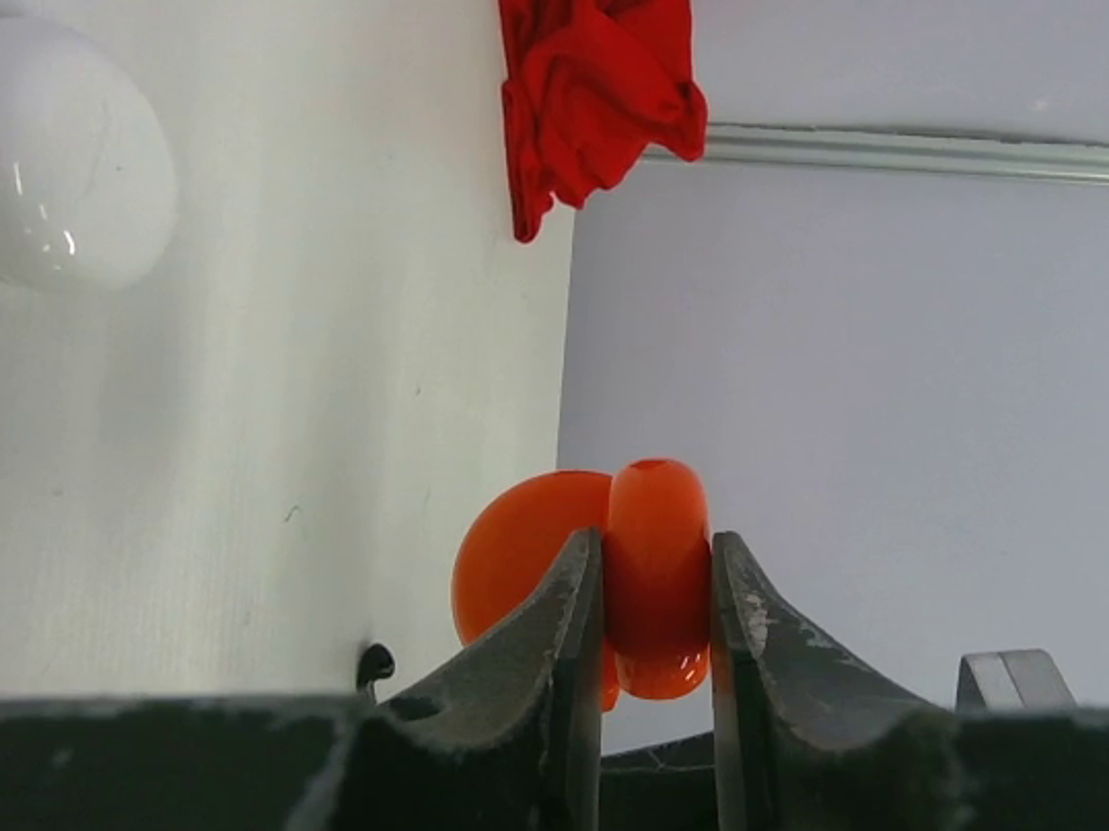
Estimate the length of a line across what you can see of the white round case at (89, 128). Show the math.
Physical size ≈ 4.5 cm
Edges: (89, 40), (89, 284)
Size in pixels = 284 - 40 = 244 px
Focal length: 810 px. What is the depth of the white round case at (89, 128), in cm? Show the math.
Depth = focal length · physical size / size in pixels = 810 · 4.5 / 244 = 14.9 cm
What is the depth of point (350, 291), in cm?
30.4
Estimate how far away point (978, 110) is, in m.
0.766
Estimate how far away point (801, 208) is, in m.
0.833
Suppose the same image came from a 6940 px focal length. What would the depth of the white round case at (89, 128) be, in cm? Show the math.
Depth = focal length · physical size / size in pixels = 6940 · 4.5 / 244 = 128.0 cm
